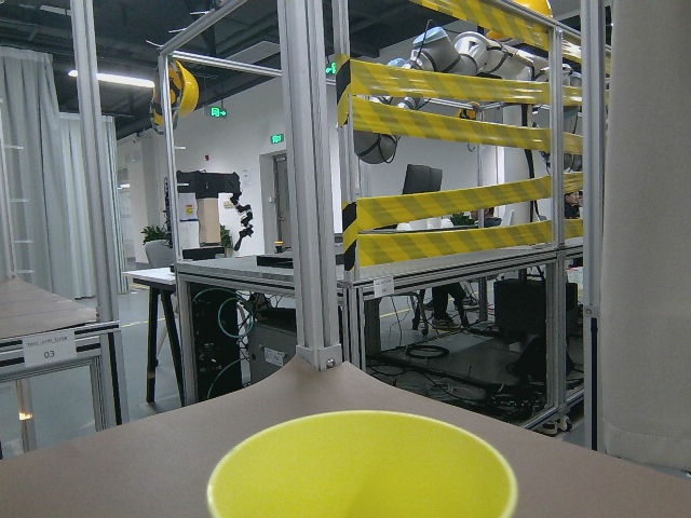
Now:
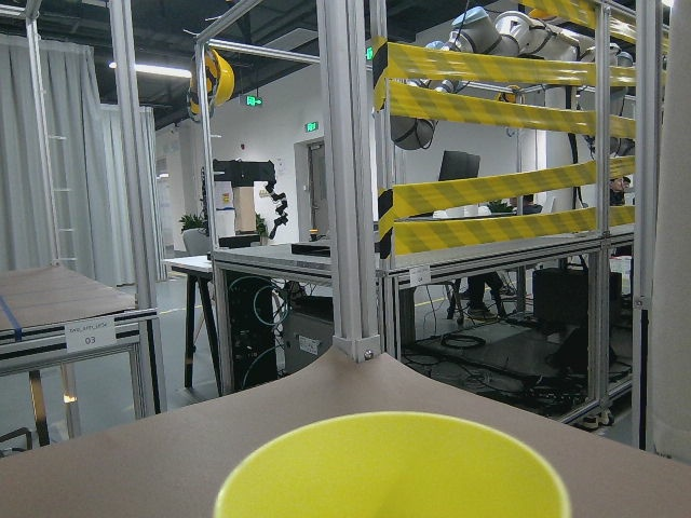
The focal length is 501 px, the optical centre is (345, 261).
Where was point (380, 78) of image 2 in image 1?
[343, 94]
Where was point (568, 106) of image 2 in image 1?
[524, 123]
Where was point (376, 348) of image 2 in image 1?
[337, 356]
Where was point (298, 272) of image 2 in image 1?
[264, 284]
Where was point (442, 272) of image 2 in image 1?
[406, 283]
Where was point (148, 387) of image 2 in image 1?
[109, 402]
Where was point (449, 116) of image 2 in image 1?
[411, 131]
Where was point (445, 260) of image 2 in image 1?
[409, 271]
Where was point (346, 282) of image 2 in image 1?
[308, 293]
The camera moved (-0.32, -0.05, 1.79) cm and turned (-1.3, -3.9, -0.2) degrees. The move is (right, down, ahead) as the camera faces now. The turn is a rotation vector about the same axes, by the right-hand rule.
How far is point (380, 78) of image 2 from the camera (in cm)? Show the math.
Match in image 1: (343, 94)
Lens distortion: small
With the camera's turn undone = (343, 94) rotated by (1.3, 3.9, 0.2) degrees = (378, 81)
Disparity in y = 81 - 78 = 3 px, too small to triangulate
Estimated depth ≈ 132.8 cm
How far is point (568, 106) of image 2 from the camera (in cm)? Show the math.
Match in image 1: (524, 123)
Lens distortion: small
With the camera's turn undone = (524, 123) rotated by (1.3, 3.9, 0.2) degrees = (565, 107)
Disparity in x = 565 - 568 = -3 px, too small to triangulate
Estimated depth ≈ 204.5 cm
